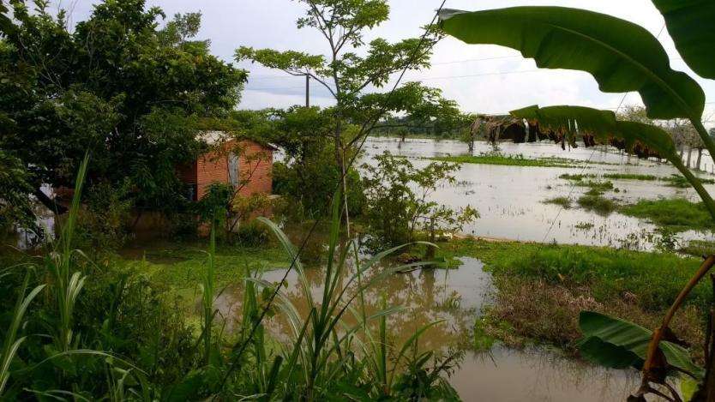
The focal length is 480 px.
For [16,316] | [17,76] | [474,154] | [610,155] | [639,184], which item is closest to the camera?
[16,316]

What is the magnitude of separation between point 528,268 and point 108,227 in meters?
5.21

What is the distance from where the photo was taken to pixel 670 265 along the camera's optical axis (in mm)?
6375

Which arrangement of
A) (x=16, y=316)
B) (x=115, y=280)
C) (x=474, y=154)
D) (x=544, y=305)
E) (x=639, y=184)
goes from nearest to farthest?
(x=16, y=316) < (x=115, y=280) < (x=544, y=305) < (x=639, y=184) < (x=474, y=154)

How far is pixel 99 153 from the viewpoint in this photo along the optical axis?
7191 mm

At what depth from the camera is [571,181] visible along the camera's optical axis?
20906 mm

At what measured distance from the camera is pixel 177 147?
791 centimetres

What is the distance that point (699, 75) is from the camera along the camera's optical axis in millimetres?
1707

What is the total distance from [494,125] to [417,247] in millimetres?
4816

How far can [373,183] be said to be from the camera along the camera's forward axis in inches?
342

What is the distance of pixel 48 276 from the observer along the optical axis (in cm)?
251

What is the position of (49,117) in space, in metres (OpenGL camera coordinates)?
(-4.27, 1.15, -6.62)

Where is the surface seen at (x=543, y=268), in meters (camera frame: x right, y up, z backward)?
(2.49, -0.91, -6.41)

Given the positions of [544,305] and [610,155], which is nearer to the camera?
[544,305]

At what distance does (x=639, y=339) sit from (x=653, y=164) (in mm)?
38089

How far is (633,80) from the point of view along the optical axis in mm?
1854

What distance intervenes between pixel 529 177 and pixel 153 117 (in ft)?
62.8

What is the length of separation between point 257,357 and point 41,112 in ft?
20.4

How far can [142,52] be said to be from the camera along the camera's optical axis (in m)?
7.63

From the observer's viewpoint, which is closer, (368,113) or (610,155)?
(368,113)

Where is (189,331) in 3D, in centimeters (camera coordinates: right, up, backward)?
(-81, -63, -231)

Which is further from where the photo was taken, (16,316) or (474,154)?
(474,154)

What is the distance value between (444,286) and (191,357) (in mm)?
4921
